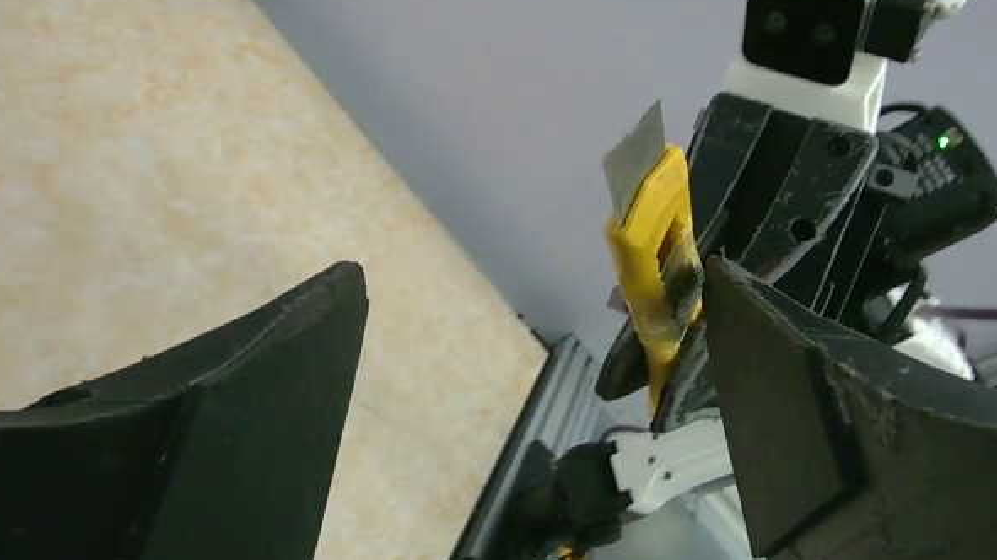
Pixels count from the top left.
Measured left/right from the fingertips, the yellow utility knife sits 2.1 cm right.
